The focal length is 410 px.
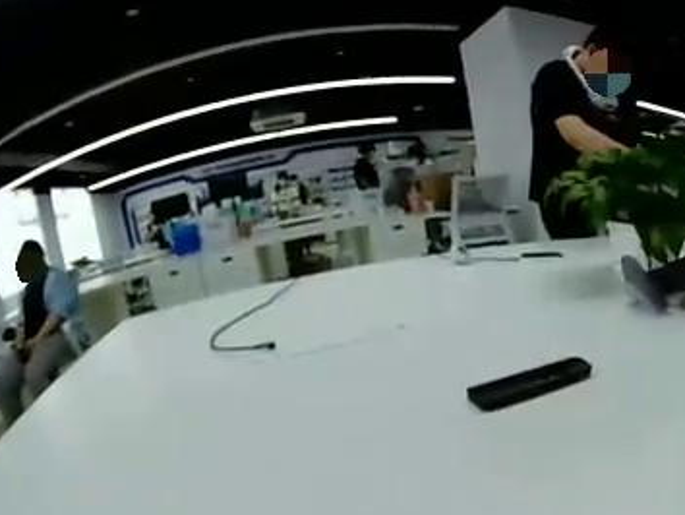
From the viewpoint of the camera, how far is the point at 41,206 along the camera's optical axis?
3936mm

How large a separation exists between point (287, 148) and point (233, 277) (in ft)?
9.784

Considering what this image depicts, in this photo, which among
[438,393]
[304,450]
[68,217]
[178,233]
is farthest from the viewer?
[68,217]

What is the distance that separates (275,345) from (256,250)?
2.056 metres

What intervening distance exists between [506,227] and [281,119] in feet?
10.961

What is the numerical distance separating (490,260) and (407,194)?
7.142ft

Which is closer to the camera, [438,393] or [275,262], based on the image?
[438,393]

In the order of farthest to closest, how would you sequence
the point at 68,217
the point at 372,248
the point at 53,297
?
the point at 68,217, the point at 372,248, the point at 53,297

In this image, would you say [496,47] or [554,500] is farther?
[496,47]

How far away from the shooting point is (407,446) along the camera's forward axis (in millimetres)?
326

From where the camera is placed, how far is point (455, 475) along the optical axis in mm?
276

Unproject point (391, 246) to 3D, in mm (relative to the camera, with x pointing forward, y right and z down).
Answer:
(2748, 329, -74)

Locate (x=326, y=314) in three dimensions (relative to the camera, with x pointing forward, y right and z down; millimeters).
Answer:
(765, -31, 107)

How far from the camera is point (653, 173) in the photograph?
0.566 m

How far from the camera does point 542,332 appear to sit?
516 millimetres

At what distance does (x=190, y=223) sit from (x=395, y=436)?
3132 millimetres

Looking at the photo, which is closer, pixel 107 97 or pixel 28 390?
pixel 28 390

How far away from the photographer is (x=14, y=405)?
5.263 feet

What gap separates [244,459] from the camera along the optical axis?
34.2cm

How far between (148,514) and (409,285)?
70.2cm

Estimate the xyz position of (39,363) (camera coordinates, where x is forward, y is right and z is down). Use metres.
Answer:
(1.717, -1.648, 0.453)

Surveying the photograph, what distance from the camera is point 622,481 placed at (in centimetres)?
21.9

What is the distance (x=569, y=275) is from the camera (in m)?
0.781
